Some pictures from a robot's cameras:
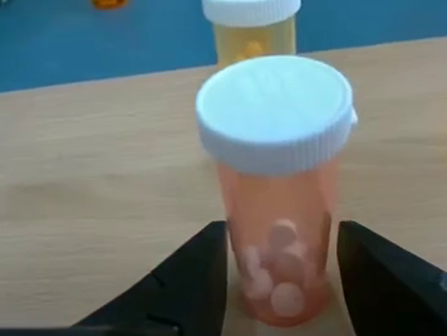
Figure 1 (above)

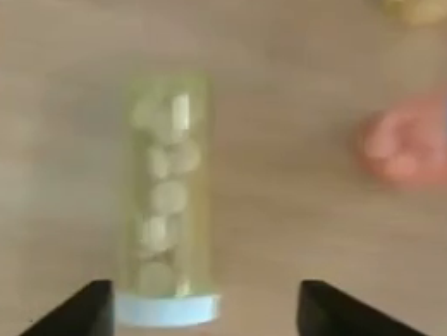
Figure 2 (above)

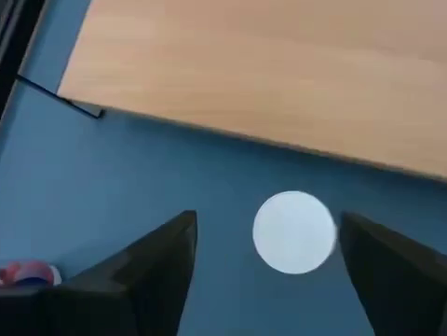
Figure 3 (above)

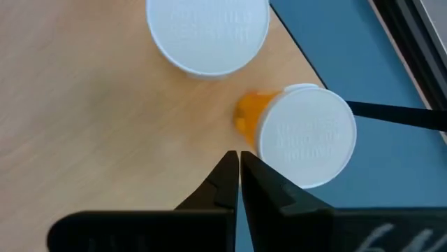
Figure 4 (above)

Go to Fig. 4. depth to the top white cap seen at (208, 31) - 8.3cm
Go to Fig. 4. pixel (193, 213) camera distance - 3.6cm
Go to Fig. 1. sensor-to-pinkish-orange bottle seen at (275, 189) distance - 6.7cm
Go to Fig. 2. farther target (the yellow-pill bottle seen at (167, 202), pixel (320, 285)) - the yellow-pill bottle seen at (167, 202)
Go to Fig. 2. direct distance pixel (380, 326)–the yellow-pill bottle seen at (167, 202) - 8.3cm
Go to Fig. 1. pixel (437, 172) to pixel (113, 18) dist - 33.3cm
